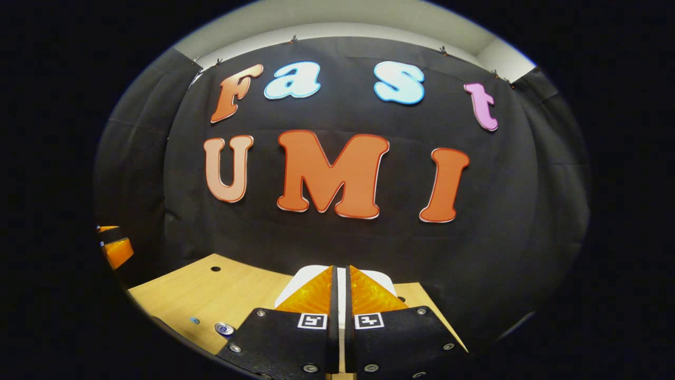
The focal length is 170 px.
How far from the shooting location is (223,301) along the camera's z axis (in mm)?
384

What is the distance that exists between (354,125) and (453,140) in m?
0.350

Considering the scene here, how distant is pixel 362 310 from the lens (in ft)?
0.238

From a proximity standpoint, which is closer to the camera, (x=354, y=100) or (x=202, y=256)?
(x=354, y=100)

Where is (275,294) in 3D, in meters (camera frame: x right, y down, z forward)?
(-0.253, 0.448, 0.521)

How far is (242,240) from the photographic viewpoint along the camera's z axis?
0.600m

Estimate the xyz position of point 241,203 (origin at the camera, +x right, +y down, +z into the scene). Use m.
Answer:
(-0.369, 0.041, 0.560)

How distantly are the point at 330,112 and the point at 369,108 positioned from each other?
12.6 centimetres

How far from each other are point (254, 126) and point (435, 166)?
63.3 centimetres

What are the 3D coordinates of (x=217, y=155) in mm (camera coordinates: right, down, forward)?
(-491, -177, 530)

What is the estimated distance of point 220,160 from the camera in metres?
0.538

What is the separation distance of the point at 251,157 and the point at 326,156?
265 mm

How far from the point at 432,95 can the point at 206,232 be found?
1163 millimetres

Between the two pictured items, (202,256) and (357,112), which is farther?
(202,256)

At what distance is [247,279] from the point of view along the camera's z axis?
56.8cm

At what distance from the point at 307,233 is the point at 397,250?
0.335 m

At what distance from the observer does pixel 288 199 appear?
0.534 metres

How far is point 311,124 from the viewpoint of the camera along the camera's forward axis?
0.487 meters

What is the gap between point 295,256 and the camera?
0.593m

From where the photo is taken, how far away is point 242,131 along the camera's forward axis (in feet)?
1.637
